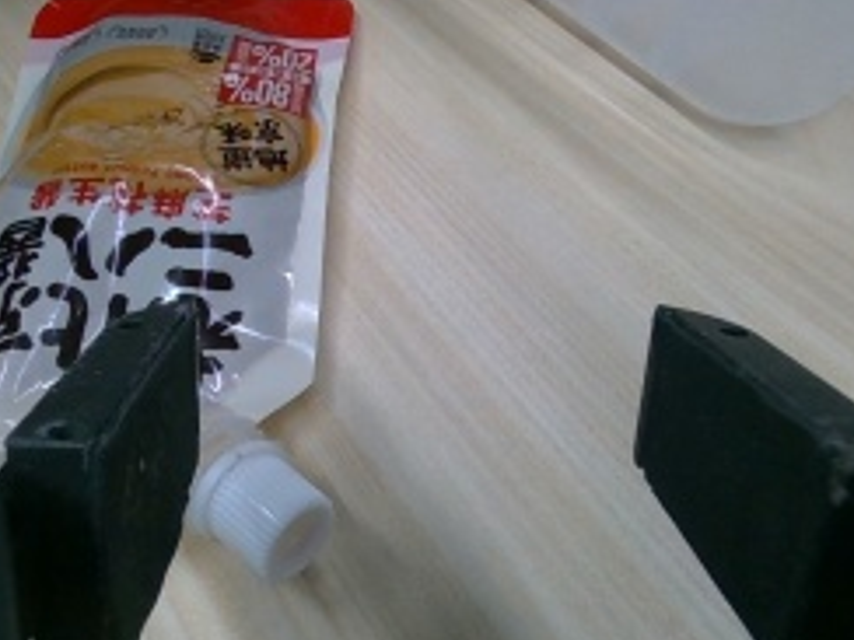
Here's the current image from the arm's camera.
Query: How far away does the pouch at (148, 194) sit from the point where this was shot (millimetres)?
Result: approximately 174 millimetres
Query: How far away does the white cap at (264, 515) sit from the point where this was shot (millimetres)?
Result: approximately 134 millimetres
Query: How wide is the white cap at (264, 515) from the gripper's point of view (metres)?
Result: approximately 0.018 metres
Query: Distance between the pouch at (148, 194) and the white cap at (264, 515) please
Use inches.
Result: approximately 3.2 inches
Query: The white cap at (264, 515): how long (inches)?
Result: approximately 1.0 inches
